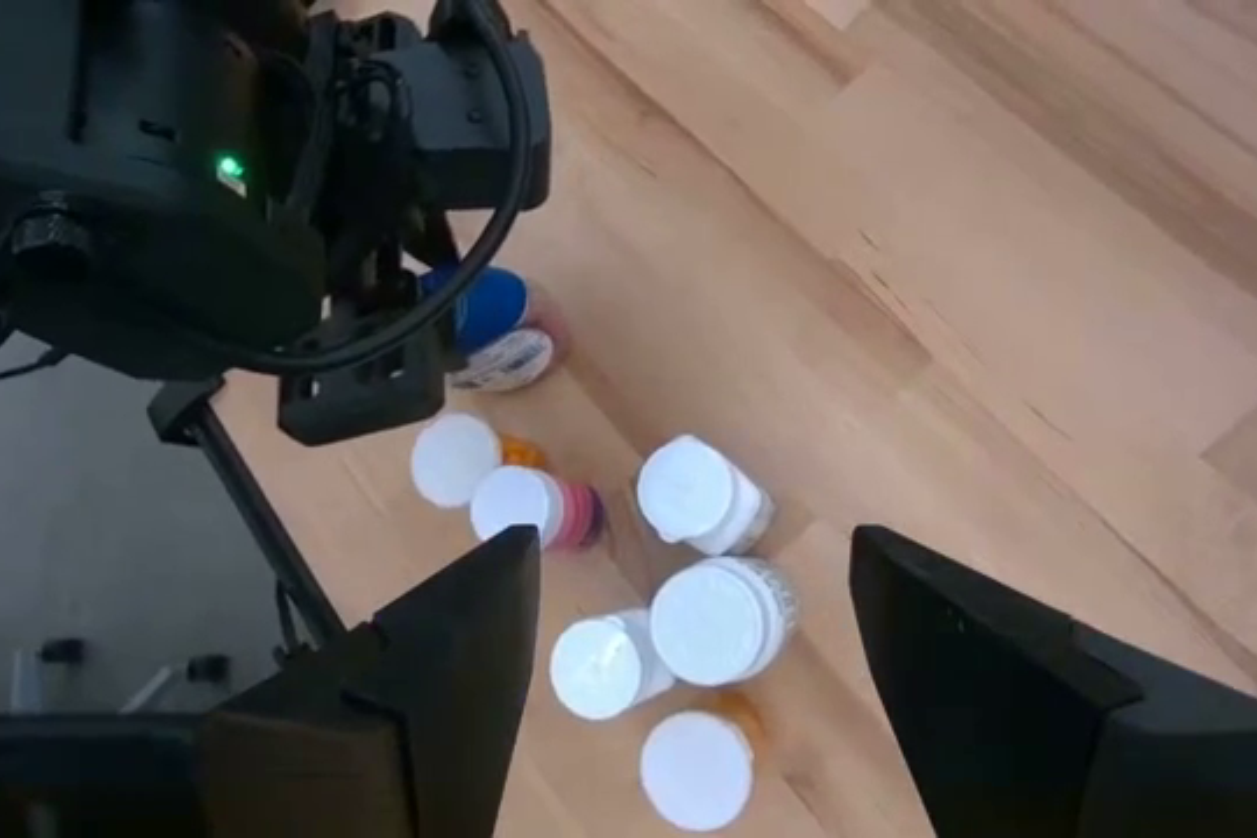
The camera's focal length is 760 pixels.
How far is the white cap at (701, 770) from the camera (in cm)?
30.5
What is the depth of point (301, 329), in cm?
18.2
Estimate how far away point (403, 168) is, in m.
0.24
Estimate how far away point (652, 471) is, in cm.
30.9
